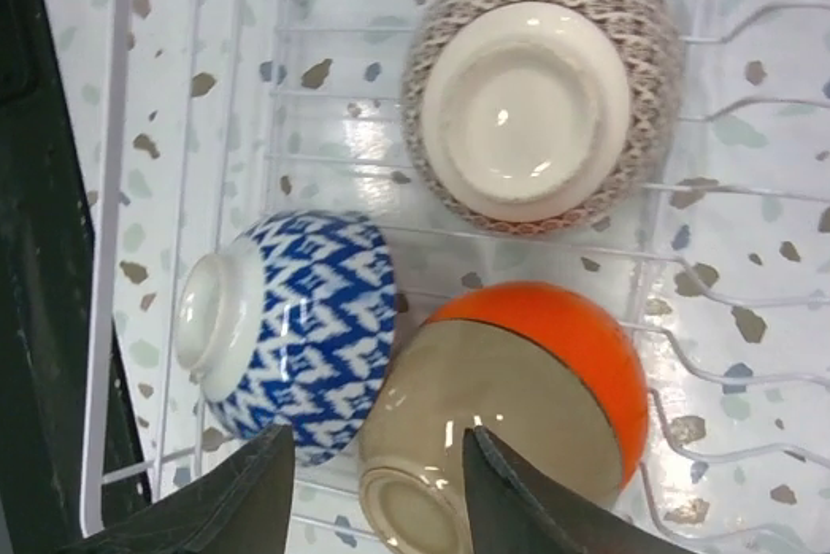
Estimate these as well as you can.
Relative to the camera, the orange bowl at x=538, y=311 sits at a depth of two hundred forty-five millimetres.
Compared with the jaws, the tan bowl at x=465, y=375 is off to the right.
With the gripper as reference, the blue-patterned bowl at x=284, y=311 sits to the left.
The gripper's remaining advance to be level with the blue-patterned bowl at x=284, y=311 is eighty millimetres.
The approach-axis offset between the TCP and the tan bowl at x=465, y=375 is sixty millimetres.
